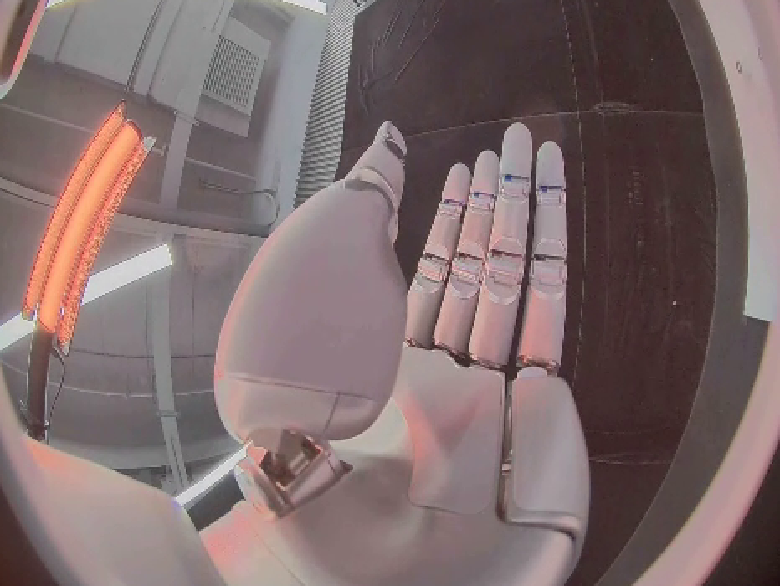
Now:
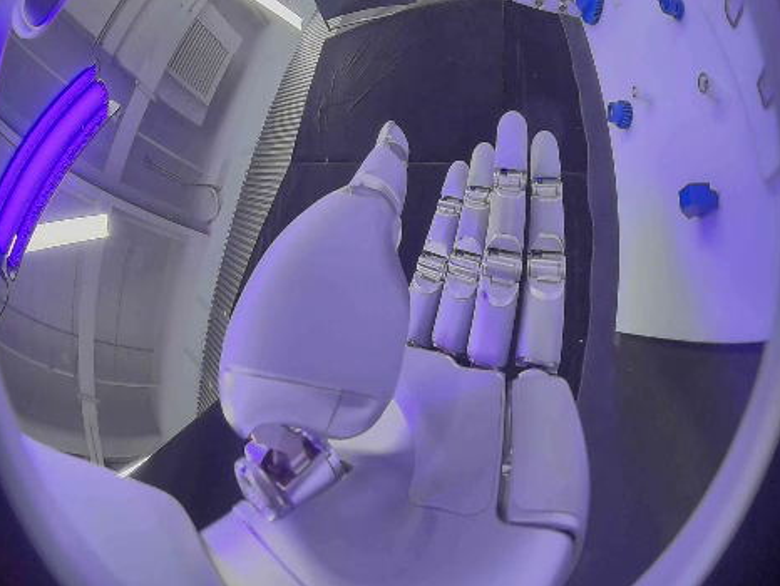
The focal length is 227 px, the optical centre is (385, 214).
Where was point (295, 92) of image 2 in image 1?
[334, 79]
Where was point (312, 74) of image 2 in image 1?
[348, 55]
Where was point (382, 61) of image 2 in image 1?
[422, 20]
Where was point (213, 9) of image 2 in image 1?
[235, 22]
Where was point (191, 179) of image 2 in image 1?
[247, 189]
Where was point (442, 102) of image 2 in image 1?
[499, 51]
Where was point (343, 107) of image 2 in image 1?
[390, 80]
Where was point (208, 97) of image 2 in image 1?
[249, 107]
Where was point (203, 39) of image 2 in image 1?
[232, 53]
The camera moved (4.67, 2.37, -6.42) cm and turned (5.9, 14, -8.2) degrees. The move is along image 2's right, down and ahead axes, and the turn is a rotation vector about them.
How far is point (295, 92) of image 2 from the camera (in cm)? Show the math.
Match in image 1: (334, 79)
Lens distortion: too large to triangulate
Depth ≈ 130.5 cm
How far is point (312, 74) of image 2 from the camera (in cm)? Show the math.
Match in image 1: (348, 55)
Lens distortion: too large to triangulate
Depth ≈ 126.8 cm
